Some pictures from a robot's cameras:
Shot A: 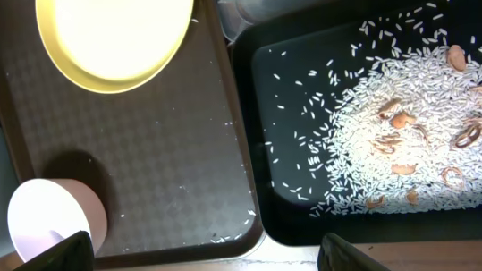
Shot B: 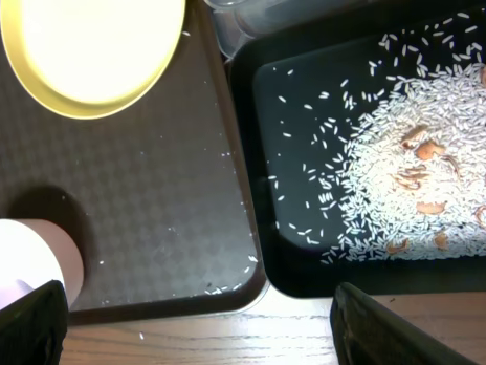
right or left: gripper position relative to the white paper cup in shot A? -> right
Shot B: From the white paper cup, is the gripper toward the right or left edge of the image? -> right
